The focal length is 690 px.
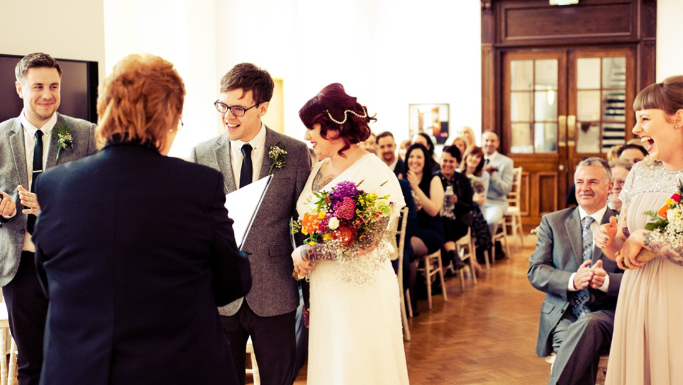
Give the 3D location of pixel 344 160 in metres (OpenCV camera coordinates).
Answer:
(0.01, -0.15, 3.18)

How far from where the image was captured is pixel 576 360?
3.73 m

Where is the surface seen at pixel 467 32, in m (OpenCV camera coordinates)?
(2.23, -2.82, 12.17)

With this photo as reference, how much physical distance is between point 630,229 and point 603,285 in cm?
78

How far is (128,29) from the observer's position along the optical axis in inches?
374

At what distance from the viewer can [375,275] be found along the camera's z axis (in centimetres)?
314

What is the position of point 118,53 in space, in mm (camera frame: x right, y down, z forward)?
(-3016, -1877, 9336)

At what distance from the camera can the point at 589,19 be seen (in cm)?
1181

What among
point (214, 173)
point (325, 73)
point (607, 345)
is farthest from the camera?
point (325, 73)

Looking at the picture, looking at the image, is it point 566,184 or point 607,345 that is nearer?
point 607,345

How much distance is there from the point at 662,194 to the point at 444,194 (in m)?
4.53

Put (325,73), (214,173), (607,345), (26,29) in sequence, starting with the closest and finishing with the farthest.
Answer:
(214,173) < (607,345) < (26,29) < (325,73)

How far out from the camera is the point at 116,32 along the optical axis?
368 inches

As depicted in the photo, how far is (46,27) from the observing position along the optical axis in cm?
588

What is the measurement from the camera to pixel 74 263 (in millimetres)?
1816

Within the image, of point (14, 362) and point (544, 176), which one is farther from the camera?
point (544, 176)

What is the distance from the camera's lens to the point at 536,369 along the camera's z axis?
498 cm

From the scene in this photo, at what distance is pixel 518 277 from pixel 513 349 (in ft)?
9.92

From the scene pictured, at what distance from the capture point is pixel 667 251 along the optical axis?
2.84 metres

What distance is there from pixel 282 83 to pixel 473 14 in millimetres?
3628

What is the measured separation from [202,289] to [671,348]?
7.14ft

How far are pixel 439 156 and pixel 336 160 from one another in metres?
9.62

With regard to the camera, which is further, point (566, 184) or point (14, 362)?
point (566, 184)
